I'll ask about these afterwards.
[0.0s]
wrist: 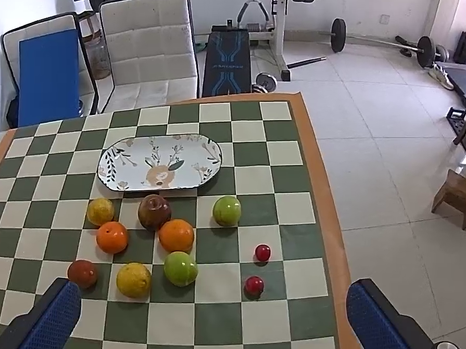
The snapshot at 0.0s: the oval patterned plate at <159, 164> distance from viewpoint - 0.718 m
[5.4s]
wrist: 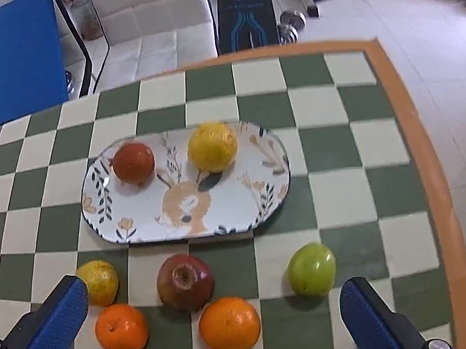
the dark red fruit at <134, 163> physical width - 0.058 m
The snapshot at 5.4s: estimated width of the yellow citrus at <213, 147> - 0.061 m
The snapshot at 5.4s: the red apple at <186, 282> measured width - 0.061 m
